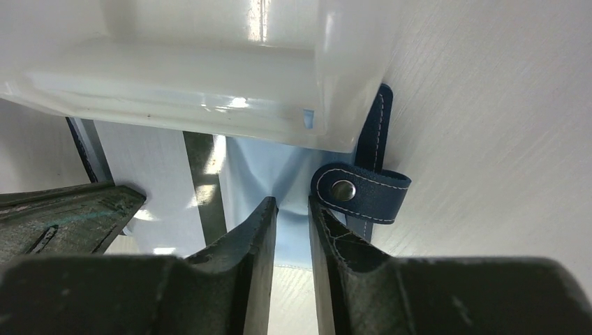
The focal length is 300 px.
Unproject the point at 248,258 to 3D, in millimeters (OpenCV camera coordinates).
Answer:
(-11, 22, 75)

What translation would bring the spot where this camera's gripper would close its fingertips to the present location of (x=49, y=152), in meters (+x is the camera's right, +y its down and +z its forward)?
(-0.139, -0.026, 0.022)

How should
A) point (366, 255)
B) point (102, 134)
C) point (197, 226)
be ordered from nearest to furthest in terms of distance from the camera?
point (366, 255) → point (102, 134) → point (197, 226)

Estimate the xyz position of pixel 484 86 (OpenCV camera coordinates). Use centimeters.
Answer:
(6.9, -3.0, 10.9)

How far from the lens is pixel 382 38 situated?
0.10 metres

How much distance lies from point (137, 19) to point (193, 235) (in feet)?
0.37

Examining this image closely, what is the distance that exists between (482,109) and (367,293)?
0.329 ft

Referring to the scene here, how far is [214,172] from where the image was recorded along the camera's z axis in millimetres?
144

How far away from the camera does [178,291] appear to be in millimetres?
38

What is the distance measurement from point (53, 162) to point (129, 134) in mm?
75

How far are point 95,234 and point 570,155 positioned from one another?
0.683 ft

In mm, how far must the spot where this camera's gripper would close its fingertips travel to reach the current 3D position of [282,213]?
9

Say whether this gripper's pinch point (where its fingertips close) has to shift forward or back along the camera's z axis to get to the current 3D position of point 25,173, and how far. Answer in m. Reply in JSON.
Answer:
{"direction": "forward", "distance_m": 0.036}

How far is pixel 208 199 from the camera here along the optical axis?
15.5 cm

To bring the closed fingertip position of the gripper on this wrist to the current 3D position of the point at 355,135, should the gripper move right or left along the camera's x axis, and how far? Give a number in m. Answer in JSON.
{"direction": "right", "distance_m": 0.026}

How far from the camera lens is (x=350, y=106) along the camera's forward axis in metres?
0.11

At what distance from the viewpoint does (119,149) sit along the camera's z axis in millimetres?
146

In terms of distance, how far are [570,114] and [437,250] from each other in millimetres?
82

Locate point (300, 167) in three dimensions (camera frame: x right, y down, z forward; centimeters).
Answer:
(0.3, -0.1, 13.4)

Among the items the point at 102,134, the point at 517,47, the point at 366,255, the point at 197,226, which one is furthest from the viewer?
the point at 197,226

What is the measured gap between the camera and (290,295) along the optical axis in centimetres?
20.0

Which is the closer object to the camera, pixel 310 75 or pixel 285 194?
pixel 310 75

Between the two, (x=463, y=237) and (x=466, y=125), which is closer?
(x=466, y=125)

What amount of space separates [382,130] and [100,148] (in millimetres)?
134

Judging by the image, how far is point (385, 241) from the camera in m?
0.16

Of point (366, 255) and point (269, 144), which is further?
point (269, 144)

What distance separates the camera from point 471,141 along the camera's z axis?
4.77 inches
